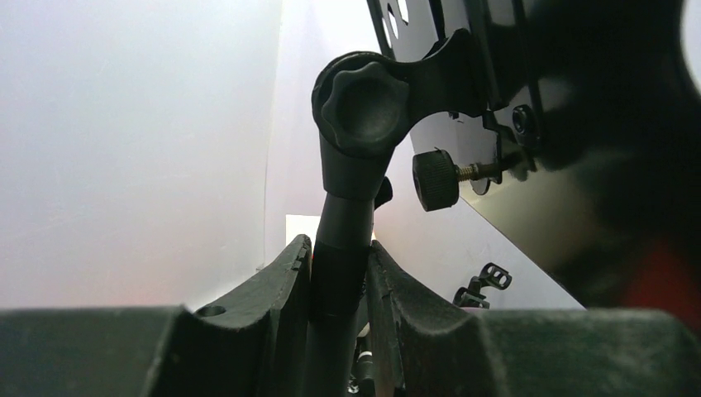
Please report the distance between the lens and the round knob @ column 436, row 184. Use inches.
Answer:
Seen from the camera, the round knob @ column 436, row 184 lies at a depth of 5.7 inches.
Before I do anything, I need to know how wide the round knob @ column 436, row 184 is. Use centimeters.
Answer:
The round knob @ column 436, row 184 has a width of 1.7 centimeters.
